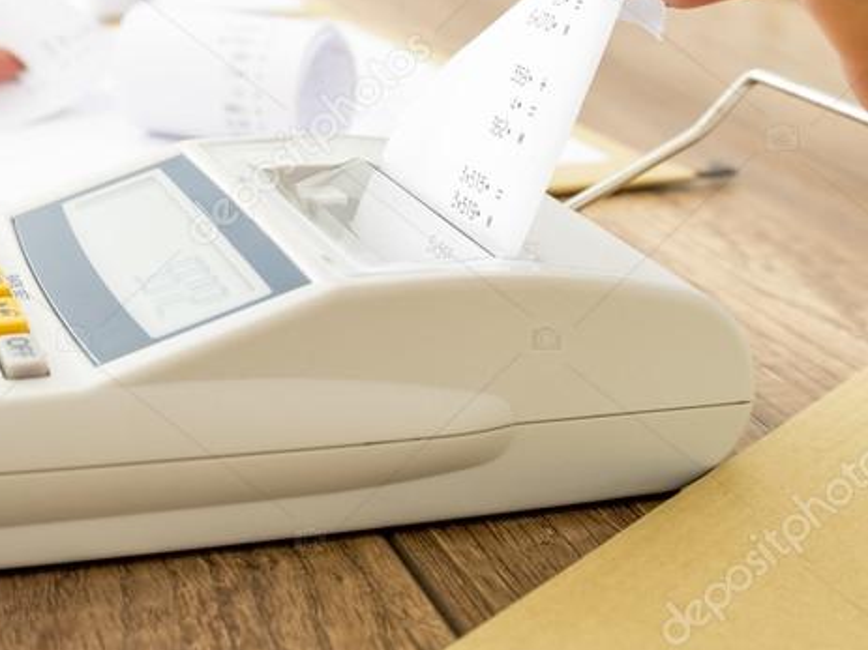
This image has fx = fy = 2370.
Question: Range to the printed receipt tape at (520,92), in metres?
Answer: The printed receipt tape at (520,92) is at a depth of 0.423 m.

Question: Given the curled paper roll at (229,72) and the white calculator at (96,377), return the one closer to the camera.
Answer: Comparing how far the curled paper roll at (229,72) and the white calculator at (96,377) are from the camera, the nearer is the white calculator.

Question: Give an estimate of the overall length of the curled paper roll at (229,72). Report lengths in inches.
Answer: Measured along its longest side, the curled paper roll at (229,72) is about 2.4 in.

